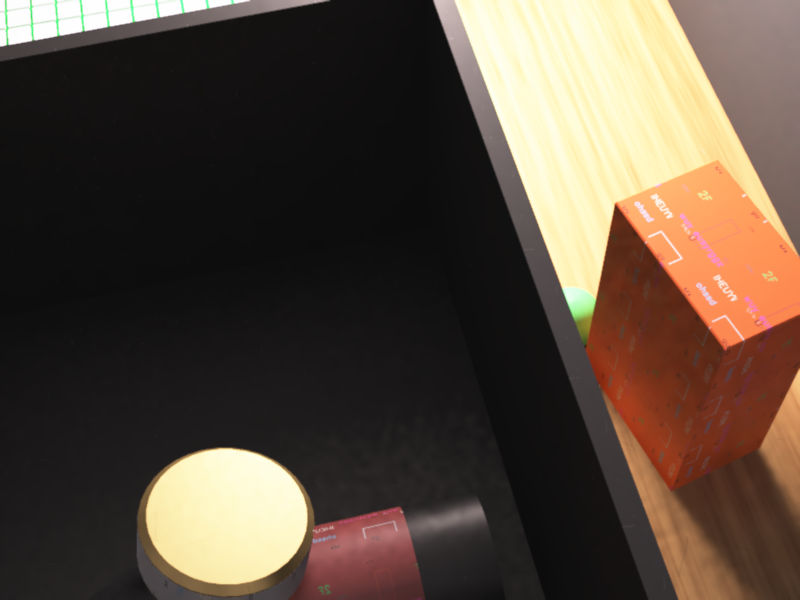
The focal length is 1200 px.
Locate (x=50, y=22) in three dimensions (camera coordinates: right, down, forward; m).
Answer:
(-0.265, -0.210, 0.912)

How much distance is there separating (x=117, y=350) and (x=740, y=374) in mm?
387

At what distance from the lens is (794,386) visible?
2.439ft

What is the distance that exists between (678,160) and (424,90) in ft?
0.76

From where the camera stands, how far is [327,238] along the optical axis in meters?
0.80

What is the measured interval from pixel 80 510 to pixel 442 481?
0.21 metres

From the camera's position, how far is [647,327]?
25.39 inches

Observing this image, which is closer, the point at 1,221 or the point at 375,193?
the point at 1,221

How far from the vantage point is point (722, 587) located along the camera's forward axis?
675 mm

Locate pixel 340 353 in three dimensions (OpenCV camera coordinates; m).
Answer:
(-0.038, 0.034, 0.762)

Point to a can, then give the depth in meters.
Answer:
[224,528], 0.575 meters

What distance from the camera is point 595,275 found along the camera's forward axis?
0.79 meters

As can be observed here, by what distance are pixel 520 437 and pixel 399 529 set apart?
0.268ft

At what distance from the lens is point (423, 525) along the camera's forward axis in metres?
0.62

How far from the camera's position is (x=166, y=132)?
680mm

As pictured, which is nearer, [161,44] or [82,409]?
[161,44]

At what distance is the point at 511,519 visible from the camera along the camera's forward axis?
2.290 ft

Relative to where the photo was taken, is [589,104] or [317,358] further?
[589,104]
